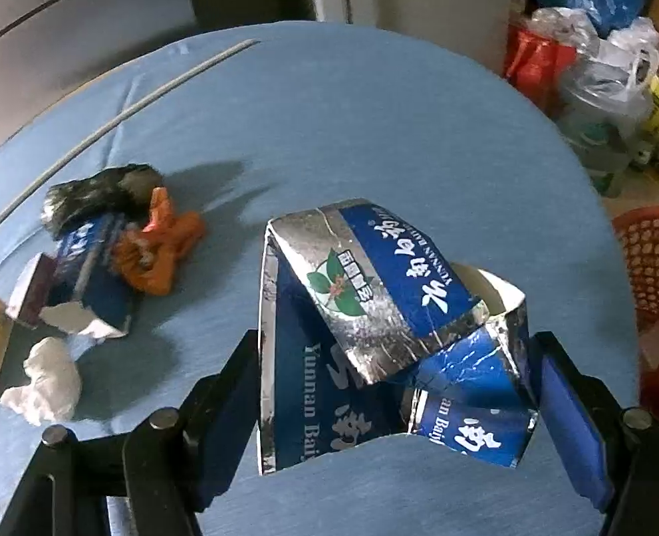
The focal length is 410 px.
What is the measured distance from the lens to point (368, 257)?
4.09 inches

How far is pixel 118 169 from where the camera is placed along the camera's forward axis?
0.935 ft

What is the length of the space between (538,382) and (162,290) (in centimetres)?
23.0

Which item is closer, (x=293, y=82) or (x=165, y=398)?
(x=165, y=398)

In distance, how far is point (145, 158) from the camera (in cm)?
37.0

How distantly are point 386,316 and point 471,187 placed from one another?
8.16 inches

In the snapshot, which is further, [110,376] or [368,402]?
[110,376]

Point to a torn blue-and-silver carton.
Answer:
(383, 326)

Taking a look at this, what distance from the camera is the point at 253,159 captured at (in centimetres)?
33.5

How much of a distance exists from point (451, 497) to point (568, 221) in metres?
0.192

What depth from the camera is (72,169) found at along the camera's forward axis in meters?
0.391

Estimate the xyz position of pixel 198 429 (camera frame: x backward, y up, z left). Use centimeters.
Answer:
(-8.0, -3.5, 2.9)

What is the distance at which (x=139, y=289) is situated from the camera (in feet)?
0.842

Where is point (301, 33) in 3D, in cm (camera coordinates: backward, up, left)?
(-50.6, 32.5, 5.0)

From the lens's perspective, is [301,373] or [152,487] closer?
[152,487]

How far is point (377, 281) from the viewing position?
0.101 m

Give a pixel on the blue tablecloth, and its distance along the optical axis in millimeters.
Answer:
(330, 120), 353 millimeters

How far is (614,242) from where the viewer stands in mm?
223

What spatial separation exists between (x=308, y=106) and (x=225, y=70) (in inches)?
6.85
